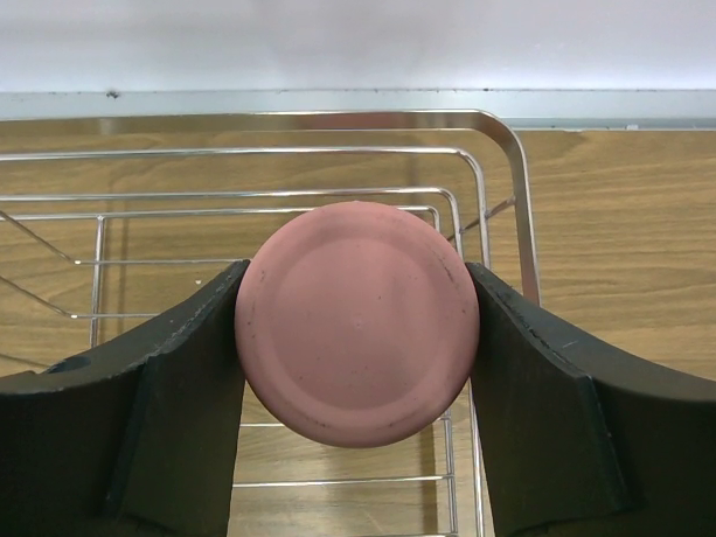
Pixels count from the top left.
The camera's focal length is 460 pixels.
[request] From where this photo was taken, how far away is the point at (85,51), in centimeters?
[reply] 28.2 centimeters from the camera.
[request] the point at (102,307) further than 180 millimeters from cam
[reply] Yes
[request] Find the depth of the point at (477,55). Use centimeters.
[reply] Roughly 29.6 centimeters.
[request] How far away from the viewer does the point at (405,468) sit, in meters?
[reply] Roughly 0.266 meters.
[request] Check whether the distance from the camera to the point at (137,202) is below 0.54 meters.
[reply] Yes
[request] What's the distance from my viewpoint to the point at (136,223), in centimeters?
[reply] I'd say 30.0 centimeters.
